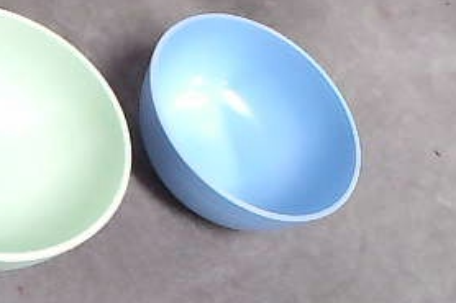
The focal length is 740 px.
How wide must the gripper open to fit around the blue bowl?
approx. 13.1 centimetres
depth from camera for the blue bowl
approx. 47.2 centimetres
